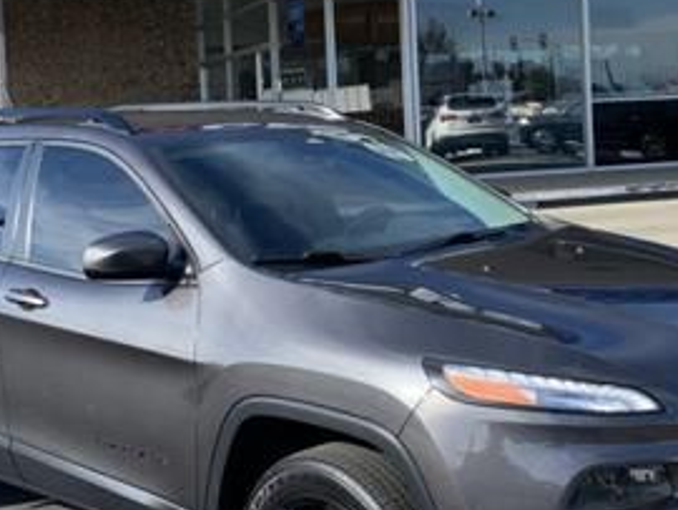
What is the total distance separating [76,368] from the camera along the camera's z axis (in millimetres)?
4036

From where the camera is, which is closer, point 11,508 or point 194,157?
point 194,157

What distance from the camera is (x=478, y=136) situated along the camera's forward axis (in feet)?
52.4

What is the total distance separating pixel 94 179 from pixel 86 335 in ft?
1.95

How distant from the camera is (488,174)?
16092mm

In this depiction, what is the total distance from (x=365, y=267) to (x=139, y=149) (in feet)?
3.11

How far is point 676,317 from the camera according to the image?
3.39m

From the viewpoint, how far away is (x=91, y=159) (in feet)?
14.1

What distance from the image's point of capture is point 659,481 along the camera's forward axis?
9.80 feet

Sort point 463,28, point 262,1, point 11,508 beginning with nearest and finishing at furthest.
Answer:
point 11,508
point 463,28
point 262,1

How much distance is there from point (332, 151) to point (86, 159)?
92 centimetres

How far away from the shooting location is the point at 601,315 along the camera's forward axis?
333cm

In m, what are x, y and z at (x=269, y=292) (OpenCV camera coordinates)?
(-0.20, 0.11, 3.51)

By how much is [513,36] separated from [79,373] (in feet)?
41.8

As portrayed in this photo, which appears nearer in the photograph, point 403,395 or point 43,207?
point 403,395

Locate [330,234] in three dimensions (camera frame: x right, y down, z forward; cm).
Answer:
(-3, -7, 396)

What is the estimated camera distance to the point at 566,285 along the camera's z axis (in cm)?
360

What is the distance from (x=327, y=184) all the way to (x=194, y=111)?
78 centimetres

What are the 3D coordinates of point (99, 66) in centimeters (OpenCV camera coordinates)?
(-539, -423, 2699)

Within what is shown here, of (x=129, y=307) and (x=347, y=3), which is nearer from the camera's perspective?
(x=129, y=307)

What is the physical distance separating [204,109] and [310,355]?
5.96 ft

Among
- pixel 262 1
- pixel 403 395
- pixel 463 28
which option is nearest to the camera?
pixel 403 395

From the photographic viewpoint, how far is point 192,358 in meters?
3.63
